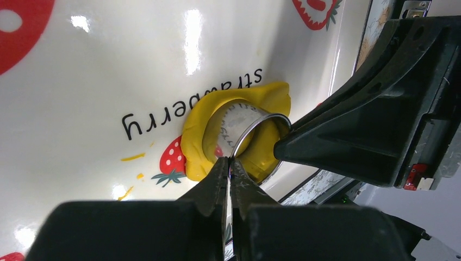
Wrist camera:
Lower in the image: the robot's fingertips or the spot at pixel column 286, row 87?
the robot's fingertips
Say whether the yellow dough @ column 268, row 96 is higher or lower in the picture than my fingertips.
higher
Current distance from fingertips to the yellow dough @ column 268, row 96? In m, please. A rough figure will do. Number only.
0.07
